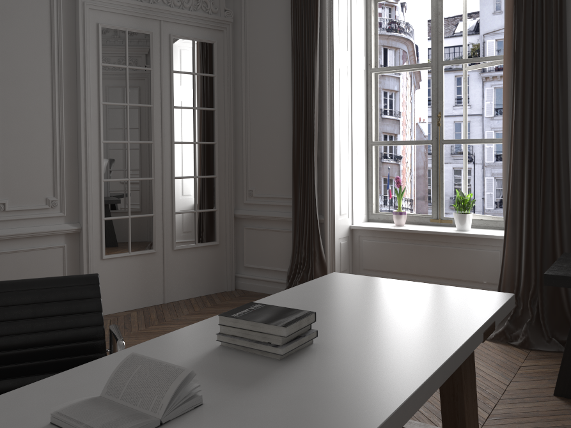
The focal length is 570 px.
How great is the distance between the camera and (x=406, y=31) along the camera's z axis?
8.14 metres

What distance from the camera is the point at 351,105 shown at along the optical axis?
5413 millimetres

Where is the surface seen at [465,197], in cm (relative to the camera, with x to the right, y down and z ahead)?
(157, -15, 495)

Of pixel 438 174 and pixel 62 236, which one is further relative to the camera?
pixel 438 174

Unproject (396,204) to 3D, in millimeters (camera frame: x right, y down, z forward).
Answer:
(1646, -143, 8465)

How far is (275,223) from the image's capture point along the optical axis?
5603 mm

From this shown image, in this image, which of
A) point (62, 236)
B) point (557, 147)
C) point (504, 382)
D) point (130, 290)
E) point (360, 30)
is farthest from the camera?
point (360, 30)

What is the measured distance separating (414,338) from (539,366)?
2.23 meters

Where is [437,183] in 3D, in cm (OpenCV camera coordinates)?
(144, -30, 536)

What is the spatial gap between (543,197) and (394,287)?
2.01 metres

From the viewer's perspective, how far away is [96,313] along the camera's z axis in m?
2.14

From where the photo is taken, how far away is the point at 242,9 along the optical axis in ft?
18.3

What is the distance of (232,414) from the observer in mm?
1392

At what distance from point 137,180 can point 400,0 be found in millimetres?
5160

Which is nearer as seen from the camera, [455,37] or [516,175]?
[516,175]

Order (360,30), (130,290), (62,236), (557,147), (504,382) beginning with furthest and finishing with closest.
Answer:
(360,30) > (130,290) > (62,236) > (557,147) > (504,382)

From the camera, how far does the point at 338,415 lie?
1387 mm

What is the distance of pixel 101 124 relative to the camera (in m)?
4.77

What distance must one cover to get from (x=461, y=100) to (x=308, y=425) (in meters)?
7.34

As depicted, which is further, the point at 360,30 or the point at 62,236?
the point at 360,30

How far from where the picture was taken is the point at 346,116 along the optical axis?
5.33m

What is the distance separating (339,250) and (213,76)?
2.09 metres

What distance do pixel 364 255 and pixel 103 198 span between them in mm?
2470
